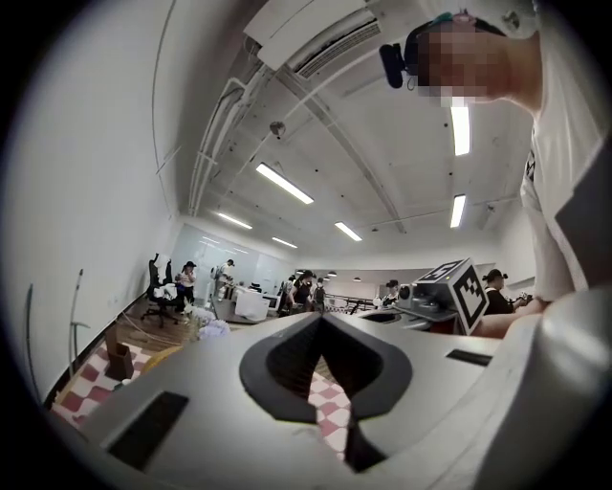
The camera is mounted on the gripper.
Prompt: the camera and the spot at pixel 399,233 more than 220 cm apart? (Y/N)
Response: Y

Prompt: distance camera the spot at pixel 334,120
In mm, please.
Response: Around 1581 mm.

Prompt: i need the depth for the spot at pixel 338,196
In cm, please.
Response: The camera is 296.5 cm from the spot at pixel 338,196.

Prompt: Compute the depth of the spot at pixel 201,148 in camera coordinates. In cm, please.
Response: It's roughly 154.0 cm from the lens.

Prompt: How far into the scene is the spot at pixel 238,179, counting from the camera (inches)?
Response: About 114.5 in from the camera.

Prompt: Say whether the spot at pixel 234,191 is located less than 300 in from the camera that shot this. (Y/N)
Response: Y

